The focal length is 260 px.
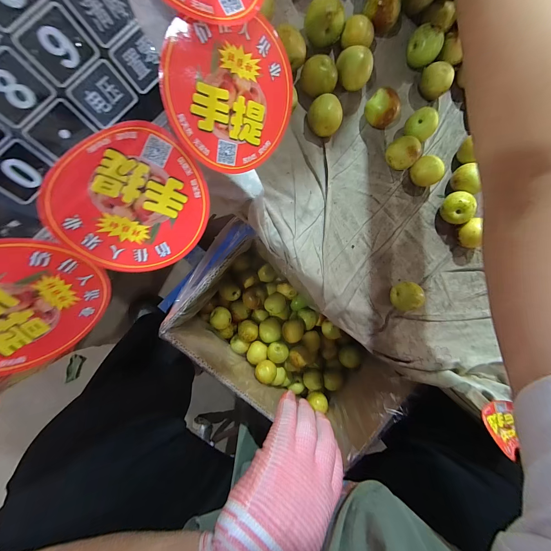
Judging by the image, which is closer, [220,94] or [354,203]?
[220,94]

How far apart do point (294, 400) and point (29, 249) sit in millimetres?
232

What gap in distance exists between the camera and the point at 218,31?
12.1cm

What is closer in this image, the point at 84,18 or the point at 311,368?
the point at 84,18

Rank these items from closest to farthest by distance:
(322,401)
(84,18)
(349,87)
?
(84,18)
(349,87)
(322,401)

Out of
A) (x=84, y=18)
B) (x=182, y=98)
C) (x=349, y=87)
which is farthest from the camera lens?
(x=349, y=87)

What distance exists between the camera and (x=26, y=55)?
0.09 metres

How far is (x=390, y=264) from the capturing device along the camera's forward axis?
0.36 meters

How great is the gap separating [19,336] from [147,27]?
160 mm

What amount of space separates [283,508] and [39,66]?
0.28 metres

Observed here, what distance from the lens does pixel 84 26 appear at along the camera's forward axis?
9.5 cm

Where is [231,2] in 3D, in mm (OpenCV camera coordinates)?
(-20, -127, 118)

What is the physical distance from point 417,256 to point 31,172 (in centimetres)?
39.2

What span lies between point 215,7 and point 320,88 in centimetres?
22.7

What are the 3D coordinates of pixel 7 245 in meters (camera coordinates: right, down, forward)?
(-0.117, -0.013, 0.112)

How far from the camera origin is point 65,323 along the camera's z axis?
15.0cm

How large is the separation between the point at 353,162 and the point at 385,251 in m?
0.12

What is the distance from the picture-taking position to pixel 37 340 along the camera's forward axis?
5.65 inches

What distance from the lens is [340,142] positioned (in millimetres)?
334

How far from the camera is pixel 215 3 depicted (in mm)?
114

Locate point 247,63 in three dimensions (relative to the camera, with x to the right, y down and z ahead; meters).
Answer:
(-0.015, -0.113, 0.136)

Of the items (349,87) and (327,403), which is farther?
(327,403)

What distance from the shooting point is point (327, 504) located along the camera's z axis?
215mm
